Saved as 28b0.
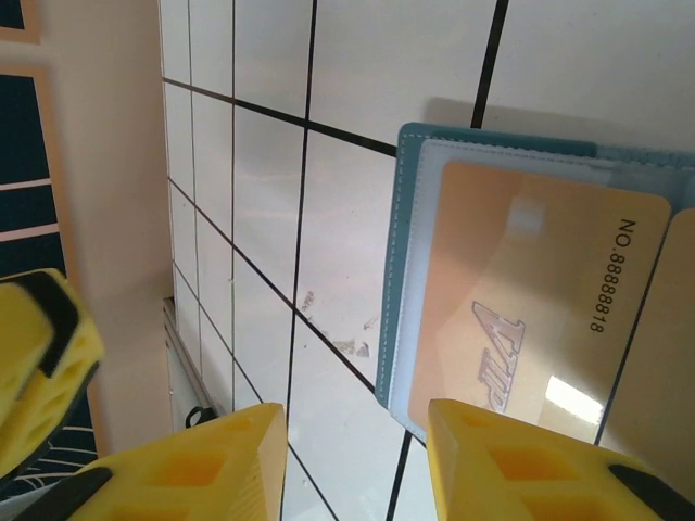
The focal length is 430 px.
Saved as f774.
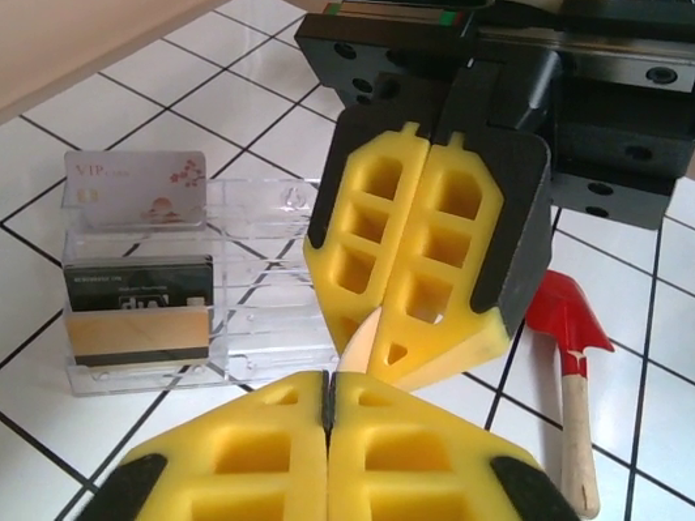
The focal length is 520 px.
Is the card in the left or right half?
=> left
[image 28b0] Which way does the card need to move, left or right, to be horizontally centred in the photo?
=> left
